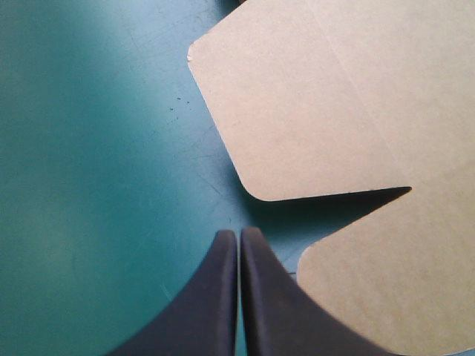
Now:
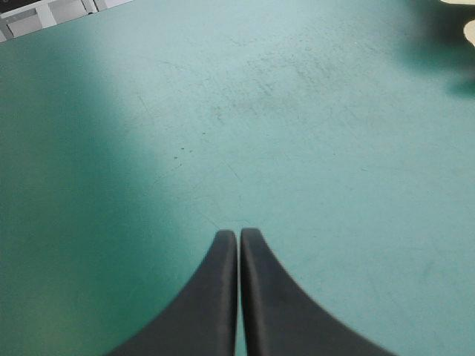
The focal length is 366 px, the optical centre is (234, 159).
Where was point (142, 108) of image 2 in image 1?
[132, 45]
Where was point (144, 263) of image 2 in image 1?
[141, 228]
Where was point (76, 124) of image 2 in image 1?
[58, 61]
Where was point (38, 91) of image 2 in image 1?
[12, 17]
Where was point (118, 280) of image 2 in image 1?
[115, 245]
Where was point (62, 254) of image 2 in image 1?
[55, 214]
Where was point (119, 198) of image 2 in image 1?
[112, 154]
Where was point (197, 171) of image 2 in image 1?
[195, 127]
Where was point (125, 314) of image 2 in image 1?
[124, 280]
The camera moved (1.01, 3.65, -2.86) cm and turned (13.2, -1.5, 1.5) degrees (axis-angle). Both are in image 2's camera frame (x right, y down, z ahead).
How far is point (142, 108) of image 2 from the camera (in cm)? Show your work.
In image 1: (132, 45)
Lens distortion: small
Corrected for the turn = (132, 45) rotated by (-13.2, 1.5, -1.5) degrees = (145, 136)
Parallax in y = 136 - 108 = 28 px
Pixels from centre = 136 - 159 = -23 px
Depth = (focal length * move down - pixels from centre * move ahead) / parallax = (366 * 3.65 - (-23) * (-2.86)) / 28 = (1335.9 - 65.78) / 28 = 1270.12 / 28 = 45.4 cm
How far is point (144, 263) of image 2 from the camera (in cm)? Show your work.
In image 1: (141, 228)
Lens distortion: small
Corrected for the turn = (141, 228) rotated by (-13.2, 1.5, -1.5) degrees = (148, 323)
Parallax in y = 323 - 263 = 60 px
Pixels from centre = 323 - 159 = 164 px
Depth = (focal length * move down - pixels from centre * move ahead) / parallax = (366 * 3.65 - 164 * (-2.86)) / 60 = (1335.9 - (-469.04)) / 60 = 1804.94 / 60 = 30.1 cm
